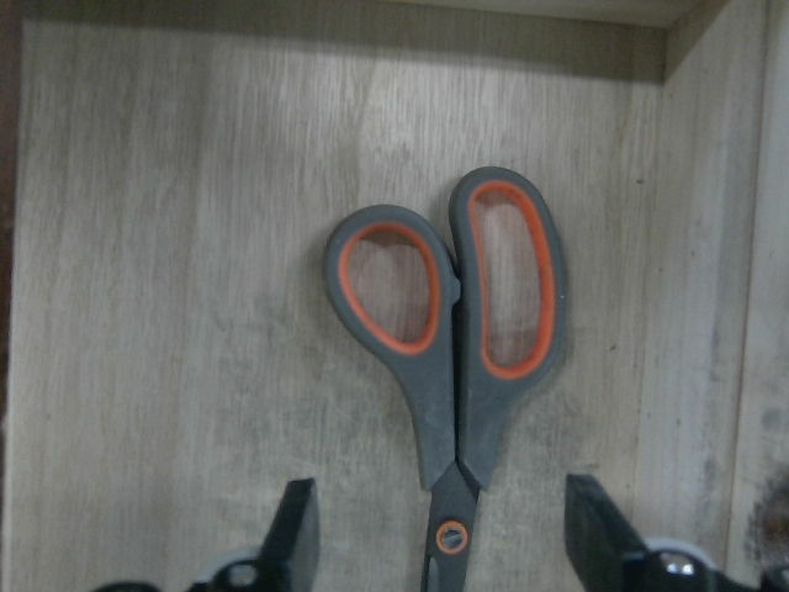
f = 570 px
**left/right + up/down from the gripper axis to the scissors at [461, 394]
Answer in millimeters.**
Right by 9 mm, then up by 24 mm.

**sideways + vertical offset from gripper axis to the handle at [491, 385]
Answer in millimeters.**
Right by 18 mm, then up by 27 mm.

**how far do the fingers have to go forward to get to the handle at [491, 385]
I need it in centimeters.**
2.6 cm.

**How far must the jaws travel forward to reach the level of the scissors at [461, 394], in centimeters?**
2.6 cm.

